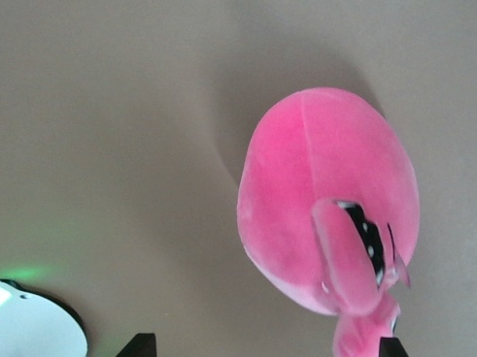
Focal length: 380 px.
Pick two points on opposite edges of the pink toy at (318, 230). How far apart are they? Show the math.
True size: about 13.7 cm
Edges: (237, 215), (414, 248)
Size in pixels = sqrt((414 - 237)^2 + (248 - 215)^2) = 180 px
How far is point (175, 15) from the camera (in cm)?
31.9
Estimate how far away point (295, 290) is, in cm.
26.4
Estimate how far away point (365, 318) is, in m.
0.222
